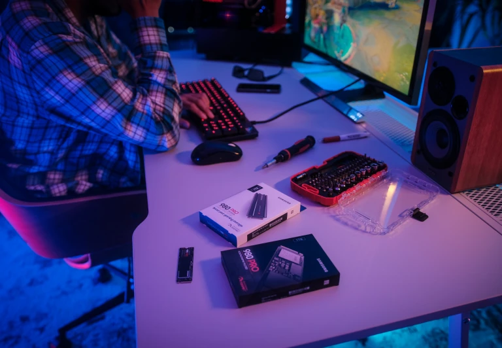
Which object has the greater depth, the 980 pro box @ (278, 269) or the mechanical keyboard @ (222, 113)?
the mechanical keyboard
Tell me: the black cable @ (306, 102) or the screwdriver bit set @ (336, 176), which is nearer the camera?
The screwdriver bit set is closest.
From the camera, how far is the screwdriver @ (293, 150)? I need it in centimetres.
Looks like 101.3 centimetres.
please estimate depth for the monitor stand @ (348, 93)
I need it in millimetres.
1289 millimetres from the camera.
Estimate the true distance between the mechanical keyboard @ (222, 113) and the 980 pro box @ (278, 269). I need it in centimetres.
Close to 49.4 centimetres.
